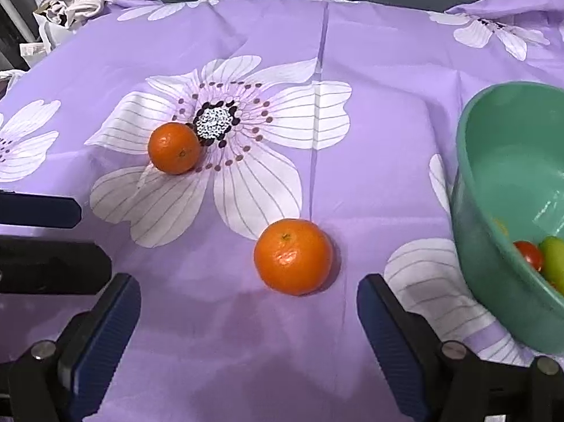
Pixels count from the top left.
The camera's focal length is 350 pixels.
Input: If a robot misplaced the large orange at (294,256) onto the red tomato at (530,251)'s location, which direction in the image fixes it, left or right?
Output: Left
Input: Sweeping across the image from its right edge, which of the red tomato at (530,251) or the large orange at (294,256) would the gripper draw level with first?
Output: The red tomato
